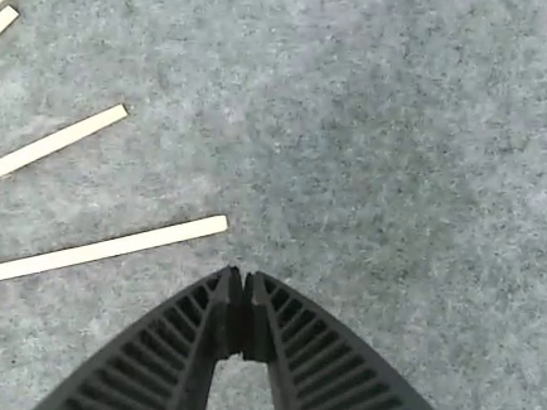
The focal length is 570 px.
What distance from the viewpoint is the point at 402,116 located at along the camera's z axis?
7.49 inches

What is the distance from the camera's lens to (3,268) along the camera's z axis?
0.190 meters

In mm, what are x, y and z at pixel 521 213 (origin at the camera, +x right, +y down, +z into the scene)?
(79, 3, 185)

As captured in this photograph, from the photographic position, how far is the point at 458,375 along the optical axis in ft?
0.594

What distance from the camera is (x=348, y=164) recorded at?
7.46 inches

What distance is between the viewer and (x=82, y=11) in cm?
19.9

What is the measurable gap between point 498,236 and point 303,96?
0.078 metres

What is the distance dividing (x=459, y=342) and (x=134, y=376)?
4.66 inches

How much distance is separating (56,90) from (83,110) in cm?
1.2

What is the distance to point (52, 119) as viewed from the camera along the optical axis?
0.642ft

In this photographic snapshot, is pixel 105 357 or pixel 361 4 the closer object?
pixel 105 357

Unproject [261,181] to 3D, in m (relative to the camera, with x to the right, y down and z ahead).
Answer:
(-0.004, -0.008, 0.190)

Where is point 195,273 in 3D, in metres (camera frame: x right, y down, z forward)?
(-0.026, 0.022, 0.189)

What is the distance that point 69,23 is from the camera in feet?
0.651

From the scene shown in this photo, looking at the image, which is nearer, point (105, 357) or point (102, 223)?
point (105, 357)

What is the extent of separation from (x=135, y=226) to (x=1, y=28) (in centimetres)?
8.4

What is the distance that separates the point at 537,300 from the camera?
0.598 feet

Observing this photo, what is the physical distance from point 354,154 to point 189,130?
0.184ft

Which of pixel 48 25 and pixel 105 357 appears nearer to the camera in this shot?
pixel 105 357

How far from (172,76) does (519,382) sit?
149 mm

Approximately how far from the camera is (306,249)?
0.615ft
